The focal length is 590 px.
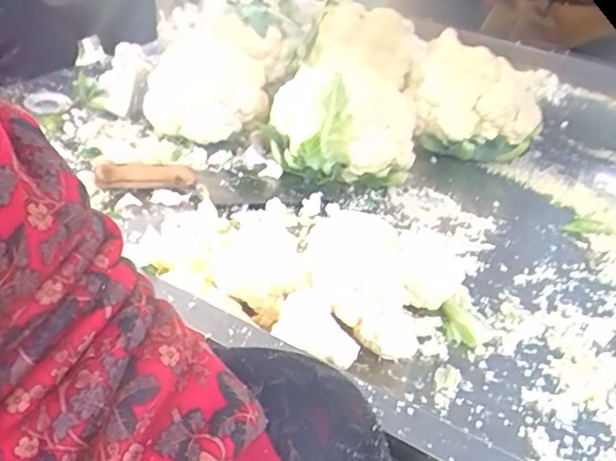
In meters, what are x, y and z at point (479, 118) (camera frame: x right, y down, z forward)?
(0.244, -0.160, 0.841)

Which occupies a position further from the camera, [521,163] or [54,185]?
[521,163]

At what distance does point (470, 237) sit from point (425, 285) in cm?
15.8

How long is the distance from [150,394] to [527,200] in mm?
707

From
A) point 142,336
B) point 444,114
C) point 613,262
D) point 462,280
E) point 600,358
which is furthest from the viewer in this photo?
point 444,114

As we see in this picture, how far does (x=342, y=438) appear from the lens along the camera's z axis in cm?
31.9

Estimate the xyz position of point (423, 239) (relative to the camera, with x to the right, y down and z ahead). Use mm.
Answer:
(136, 10, 692)

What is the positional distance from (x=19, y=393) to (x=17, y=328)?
0.029m

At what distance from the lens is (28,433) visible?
0.797 feet

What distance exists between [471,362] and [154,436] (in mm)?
367

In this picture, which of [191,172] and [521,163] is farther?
[521,163]

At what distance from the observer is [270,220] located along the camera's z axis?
68.9cm

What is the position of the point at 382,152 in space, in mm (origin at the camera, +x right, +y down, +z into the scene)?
(92, -97, 725)

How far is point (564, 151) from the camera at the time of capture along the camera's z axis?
3.387 feet

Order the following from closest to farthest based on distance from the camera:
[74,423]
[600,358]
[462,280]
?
[74,423] < [600,358] < [462,280]

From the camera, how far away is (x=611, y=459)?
18.54 inches

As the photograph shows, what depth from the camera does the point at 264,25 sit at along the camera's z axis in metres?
0.944

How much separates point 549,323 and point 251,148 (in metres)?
0.450

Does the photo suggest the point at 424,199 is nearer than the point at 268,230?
No

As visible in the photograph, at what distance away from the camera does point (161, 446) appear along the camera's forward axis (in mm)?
246

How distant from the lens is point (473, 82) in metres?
0.835

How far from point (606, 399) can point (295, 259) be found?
30.8cm

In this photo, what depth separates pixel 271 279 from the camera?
54.6cm
